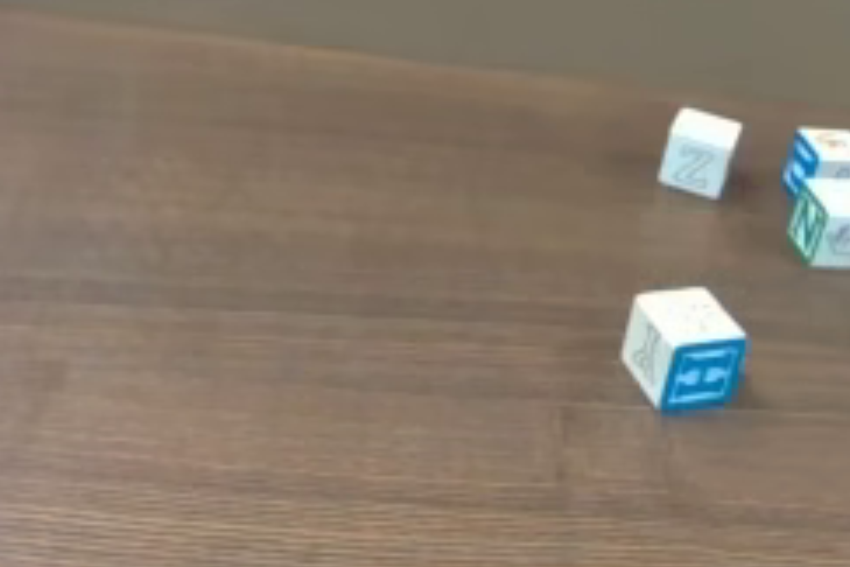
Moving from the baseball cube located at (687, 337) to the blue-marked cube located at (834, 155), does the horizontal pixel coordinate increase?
yes
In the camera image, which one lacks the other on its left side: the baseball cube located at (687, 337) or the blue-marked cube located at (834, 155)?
the baseball cube
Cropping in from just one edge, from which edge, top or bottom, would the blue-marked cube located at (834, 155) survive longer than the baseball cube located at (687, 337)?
bottom
